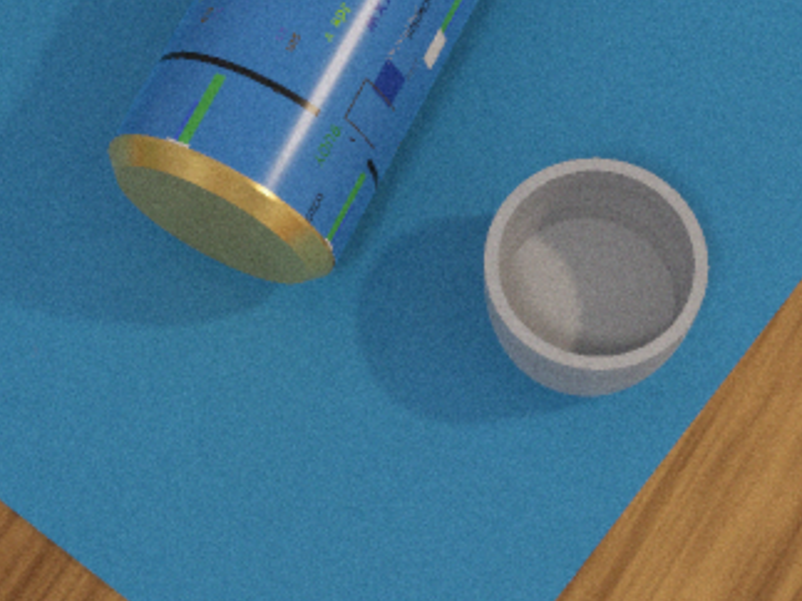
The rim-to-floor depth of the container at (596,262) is 0.9 inches.
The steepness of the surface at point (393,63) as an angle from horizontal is 54°.
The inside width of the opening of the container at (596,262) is 1.6 inches.
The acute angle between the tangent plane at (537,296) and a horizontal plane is 0°.
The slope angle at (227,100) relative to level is 6°.
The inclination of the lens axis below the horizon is 71°.
